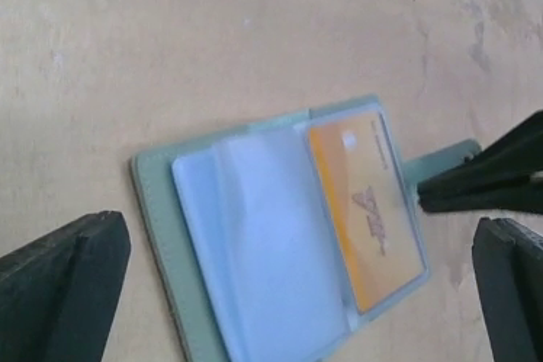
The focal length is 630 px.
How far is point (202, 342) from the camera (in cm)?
22.2
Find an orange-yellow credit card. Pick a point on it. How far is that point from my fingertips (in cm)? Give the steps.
Where the fingertips would meet: pixel (299, 229), depth: about 14.8 cm
Orange-yellow credit card: pixel (350, 143), depth: about 29.8 cm
Ahead = object depth - fingertip depth = 29.8 - 14.8 = 15.0 cm
Right of the fingertips: about 1.7 cm
Down from the fingertips: about -1.6 cm
Straight-line distance = sqrt(ahead^2 + right^2 + down^2) = sqrt(15.0^2 + 1.7^2 + (-1.6)^2) = 15.2 cm
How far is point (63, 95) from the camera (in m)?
0.208
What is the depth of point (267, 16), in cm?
29.2
